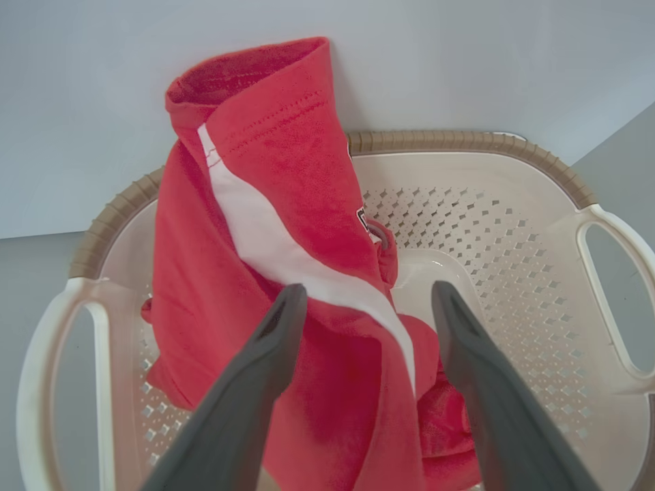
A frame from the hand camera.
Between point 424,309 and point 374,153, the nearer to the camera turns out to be point 374,153.
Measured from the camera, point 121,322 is 20 cm away.
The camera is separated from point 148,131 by 17 cm.
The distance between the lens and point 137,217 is 19 cm.
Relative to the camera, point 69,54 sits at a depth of 12 cm.
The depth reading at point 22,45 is 12 cm.
